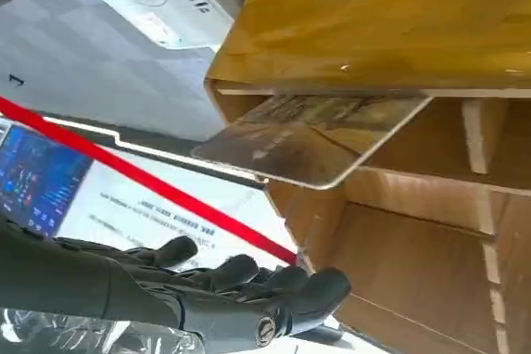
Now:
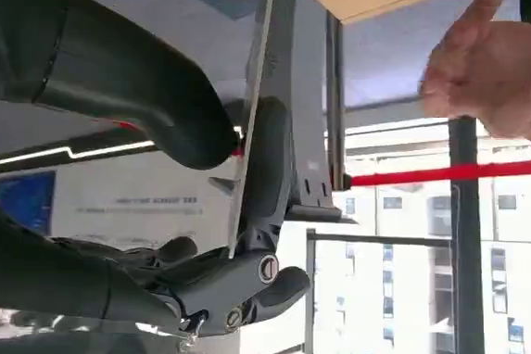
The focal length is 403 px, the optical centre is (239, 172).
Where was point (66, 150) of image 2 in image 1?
[114, 135]
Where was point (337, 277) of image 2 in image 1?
out of view
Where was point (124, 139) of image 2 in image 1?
[169, 147]
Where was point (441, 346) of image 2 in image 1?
out of view
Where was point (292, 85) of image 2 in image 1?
hidden
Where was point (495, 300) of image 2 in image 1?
out of view
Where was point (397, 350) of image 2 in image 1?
out of view
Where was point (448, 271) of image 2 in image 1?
out of view
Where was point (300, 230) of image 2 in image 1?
hidden
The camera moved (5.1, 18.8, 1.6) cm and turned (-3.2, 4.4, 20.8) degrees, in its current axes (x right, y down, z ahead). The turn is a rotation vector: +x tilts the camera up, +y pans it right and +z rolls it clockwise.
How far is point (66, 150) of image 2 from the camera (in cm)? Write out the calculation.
Match in image 1: (114, 135)
Lens distortion: small
Without the rotation = (114, 135) rotated by (3.2, -4.4, -20.8) degrees = (70, 165)
Disparity in y = 165 − 150 = 15 px
Pixels from centre = 165 − 172 = -7 px
Depth = (focal length × move down − pixels from centre × move ahead) ÷ disparity = (403 × 18.8 − (-7) × 1.6) ÷ 15 = (7576.4 − (-11.2)) ÷ 15 = 7587.6 ÷ 15 = 505.8 cm
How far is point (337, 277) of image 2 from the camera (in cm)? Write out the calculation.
Match in image 1: out of view, so can't triangulate
Depth ≈ 376.8 cm
